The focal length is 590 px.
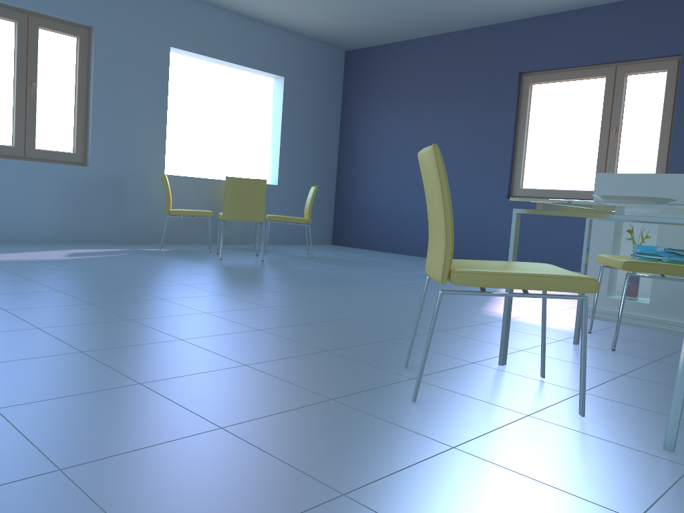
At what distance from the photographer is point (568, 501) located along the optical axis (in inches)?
43.6

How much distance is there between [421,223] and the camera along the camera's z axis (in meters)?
6.80

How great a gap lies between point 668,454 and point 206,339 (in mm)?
1486

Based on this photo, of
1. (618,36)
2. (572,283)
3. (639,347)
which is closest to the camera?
(572,283)

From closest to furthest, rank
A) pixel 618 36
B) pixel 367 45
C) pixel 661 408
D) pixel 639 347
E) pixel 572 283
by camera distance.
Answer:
pixel 572 283 < pixel 661 408 < pixel 639 347 < pixel 618 36 < pixel 367 45

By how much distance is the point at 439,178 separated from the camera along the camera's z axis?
1.57 metres

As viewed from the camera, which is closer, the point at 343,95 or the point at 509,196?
the point at 509,196

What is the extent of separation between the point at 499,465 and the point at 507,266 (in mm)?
669

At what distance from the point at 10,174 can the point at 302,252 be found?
9.18ft

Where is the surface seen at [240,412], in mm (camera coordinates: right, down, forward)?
(-249, 382, 1450)

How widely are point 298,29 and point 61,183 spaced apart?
3.17 m

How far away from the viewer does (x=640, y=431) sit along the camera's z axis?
1516mm

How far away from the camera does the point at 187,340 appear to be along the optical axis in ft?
6.99

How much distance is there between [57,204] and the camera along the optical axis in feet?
17.4

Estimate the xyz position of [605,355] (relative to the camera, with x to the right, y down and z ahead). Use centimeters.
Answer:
(106, 40, 238)

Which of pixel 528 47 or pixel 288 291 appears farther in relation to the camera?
pixel 528 47

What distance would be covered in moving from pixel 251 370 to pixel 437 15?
5.15 metres

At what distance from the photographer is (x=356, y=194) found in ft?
24.6

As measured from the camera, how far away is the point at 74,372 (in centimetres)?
167

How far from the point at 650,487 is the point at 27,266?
3.64m

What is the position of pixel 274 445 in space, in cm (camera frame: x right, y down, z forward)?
(-14, 40, 127)

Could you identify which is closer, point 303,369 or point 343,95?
point 303,369

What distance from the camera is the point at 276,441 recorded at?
1.29 m
